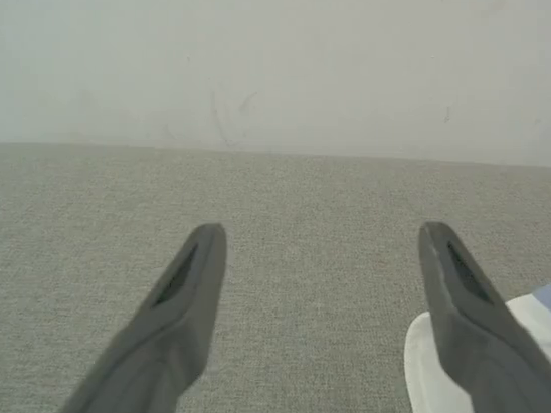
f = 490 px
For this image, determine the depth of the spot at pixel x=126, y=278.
Roughly 30.0cm.
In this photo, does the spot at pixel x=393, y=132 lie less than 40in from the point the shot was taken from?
yes
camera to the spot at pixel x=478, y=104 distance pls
Estimated at 54.9cm.
